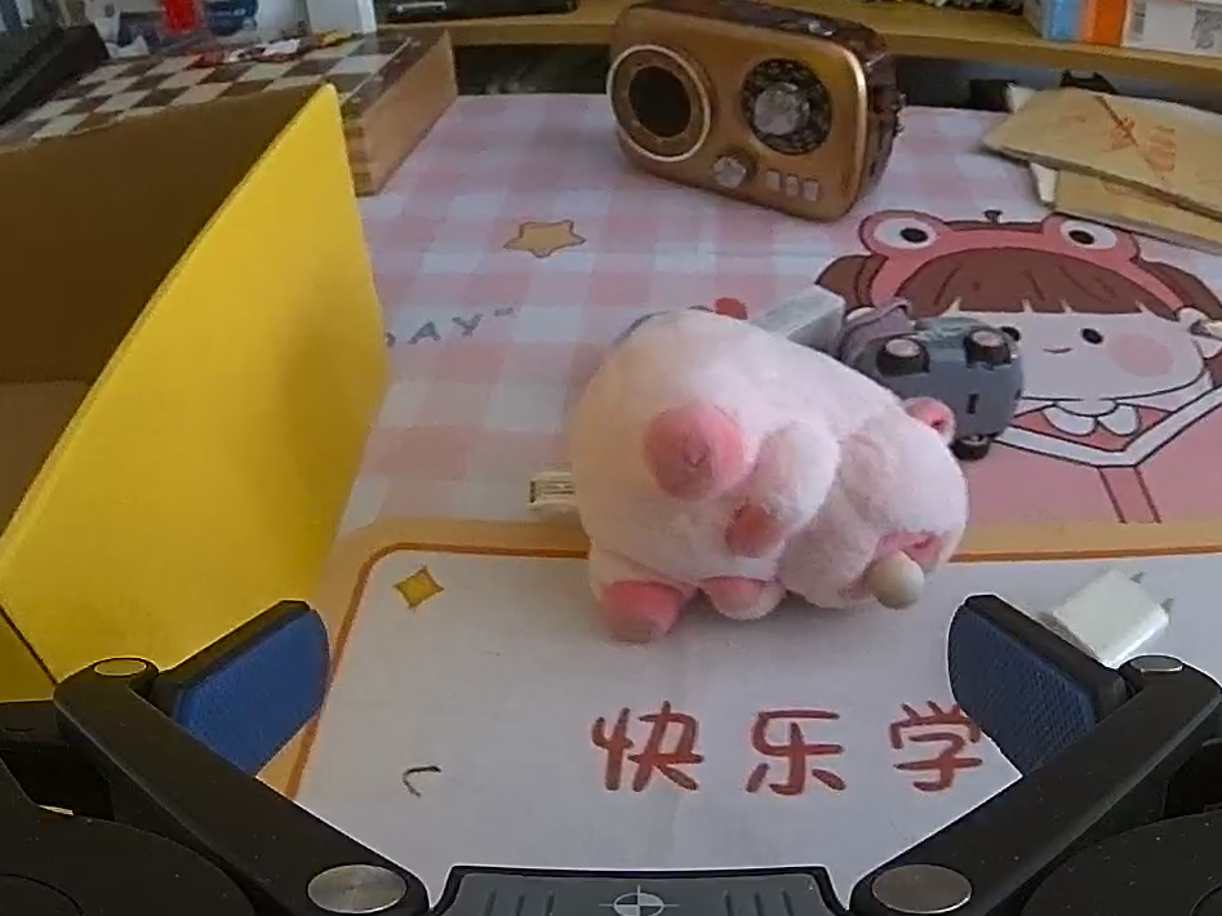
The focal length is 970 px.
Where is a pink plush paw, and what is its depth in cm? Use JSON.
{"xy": [764, 485], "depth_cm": 22.4}
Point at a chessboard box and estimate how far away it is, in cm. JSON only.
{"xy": [395, 110], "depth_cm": 50.3}
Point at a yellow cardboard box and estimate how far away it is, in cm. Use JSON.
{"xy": [229, 363], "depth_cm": 22.2}
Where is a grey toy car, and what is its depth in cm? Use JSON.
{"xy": [951, 363], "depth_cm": 29.6}
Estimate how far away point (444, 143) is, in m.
0.535
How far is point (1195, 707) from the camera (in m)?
0.082
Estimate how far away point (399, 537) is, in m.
0.295
